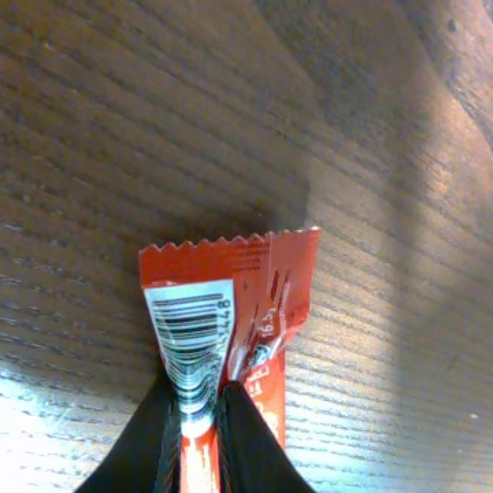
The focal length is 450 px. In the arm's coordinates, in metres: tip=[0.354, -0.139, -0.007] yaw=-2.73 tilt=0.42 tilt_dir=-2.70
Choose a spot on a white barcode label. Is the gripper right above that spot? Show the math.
White barcode label: at (191, 307)
Spot straight below the gripper: (197, 403)
Offset right in the image ≈ -0.004 m
Offset up in the image ≈ 0.029 m
Image right, in the arm's axes = (cos(yaw), sin(yaw)) = (cos(-2.73), sin(-2.73)) = (-0.916, -0.400)
Image up, in the arm's axes = (-sin(yaw), cos(yaw)) = (0.400, -0.916)
Move = offset right × image right + offset up × image up = -0.004 × (-0.916, -0.400) + 0.029 × (0.400, -0.916) = (0.015, -0.025) m
Goal = tip + move = (0.354, -0.139) + (0.015, -0.025) = (0.369, -0.164) m
Distance to move = √(0.015² + (-0.025)²) = 0.029 m
Lined up (within 0.02 m)? 0.029 ≥ 0.02, so no
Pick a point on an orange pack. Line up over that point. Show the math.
Orange pack: at (228, 286)
Spot straight below the gripper: (197, 403)
Offset right in the image ≈ 0.003 m
Offset up in the image ≈ 0.031 m
Image right, in the arm's axes = (cos(yaw), sin(yaw)) = (cos(-2.73), sin(-2.73)) = (-0.916, -0.400)
Image up, in the arm's axes = (-sin(yaw), cos(yaw)) = (0.400, -0.916)
Move = offset right × image right + offset up × image up = 0.003 × (-0.916, -0.400) + 0.031 × (0.400, -0.916) = (0.010, -0.030) m
Goal = tip + move = (0.354, -0.139) + (0.010, -0.030) = (0.364, -0.169) m
Distance to move = √(0.010² + (-0.030)²) = 0.032 m
Already lined up (within 0.02 m)? 0.032 ≥ 0.02, so no
